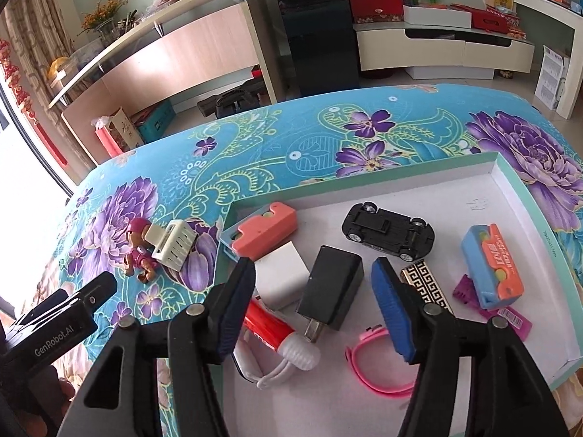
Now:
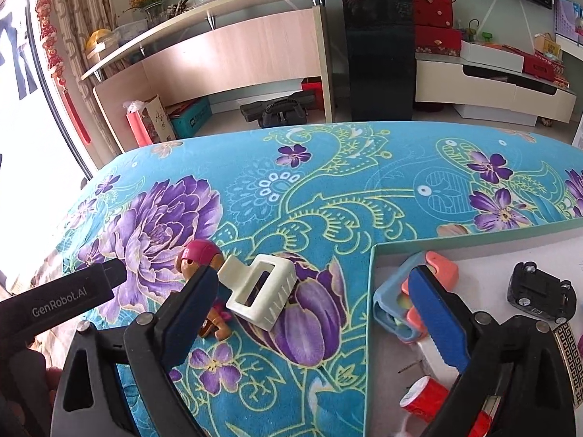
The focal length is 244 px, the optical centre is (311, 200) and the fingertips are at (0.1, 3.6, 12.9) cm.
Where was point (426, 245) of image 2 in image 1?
[272, 198]
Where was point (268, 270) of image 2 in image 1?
[172, 229]
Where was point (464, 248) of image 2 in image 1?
[311, 196]
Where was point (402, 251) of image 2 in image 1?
[256, 205]
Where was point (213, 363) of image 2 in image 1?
[148, 298]
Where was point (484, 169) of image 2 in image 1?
[361, 126]
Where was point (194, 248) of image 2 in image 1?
[133, 223]
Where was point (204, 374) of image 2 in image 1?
[143, 306]
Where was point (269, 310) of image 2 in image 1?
[171, 254]
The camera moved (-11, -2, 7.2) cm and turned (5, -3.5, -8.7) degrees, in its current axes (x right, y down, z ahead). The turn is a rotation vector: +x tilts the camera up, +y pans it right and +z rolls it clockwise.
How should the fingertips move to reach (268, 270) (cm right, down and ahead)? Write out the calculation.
Match in image 1: (172, 229)
Lens distortion: too large to triangulate
Depth by eye ≈ 17.5 cm
Right of the camera ≈ -3.2 cm
Down from the camera ≈ 5.3 cm
Offset = (right, down, depth) - fingertips = (-3.2, 5.3, 17.5) - (0.1, 3.6, 12.9) = (-3.3, 1.7, 4.6) cm
Between the fingers? no
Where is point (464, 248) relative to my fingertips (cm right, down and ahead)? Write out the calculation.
Match in image 1: (311, 196)
Lens distortion: too large to triangulate
Depth by eye ≈ 16.2 cm
Right of the camera ≈ 12.1 cm
Down from the camera ≈ 3.8 cm
Offset = (right, down, depth) - fingertips = (12.1, 3.8, 16.2) - (0.1, 3.6, 12.9) = (12.0, 0.2, 3.3) cm
Between the fingers? no
